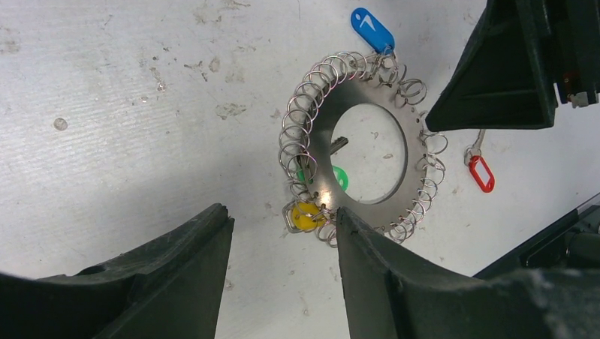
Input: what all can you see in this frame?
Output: A metal ring with a wire coil around it, some small coloured tags, black gripper fingers and other black parts on a pale, marked surface.
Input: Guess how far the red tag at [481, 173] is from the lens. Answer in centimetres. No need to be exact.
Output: 35 centimeters
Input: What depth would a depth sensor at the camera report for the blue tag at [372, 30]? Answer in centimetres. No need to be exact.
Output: 28 centimeters
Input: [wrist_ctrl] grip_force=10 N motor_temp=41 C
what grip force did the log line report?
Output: The log line reported a grip force of 10 N.
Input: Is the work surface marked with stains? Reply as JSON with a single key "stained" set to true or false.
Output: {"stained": true}
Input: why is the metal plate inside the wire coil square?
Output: It isn't, it's round with a hole in the middle.
